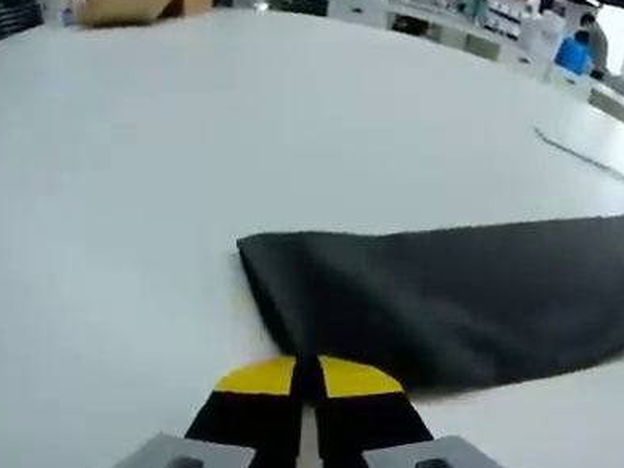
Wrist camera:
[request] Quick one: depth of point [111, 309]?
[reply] Approx. 14 centimeters.
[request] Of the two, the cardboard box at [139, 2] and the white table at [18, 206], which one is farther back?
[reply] The cardboard box.
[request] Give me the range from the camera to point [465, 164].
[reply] Approx. 29 centimeters.
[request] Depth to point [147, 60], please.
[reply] Approx. 45 centimeters.
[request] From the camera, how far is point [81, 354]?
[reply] Approx. 12 centimeters.
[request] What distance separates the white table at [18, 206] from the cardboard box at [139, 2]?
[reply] Approx. 81 centimeters.
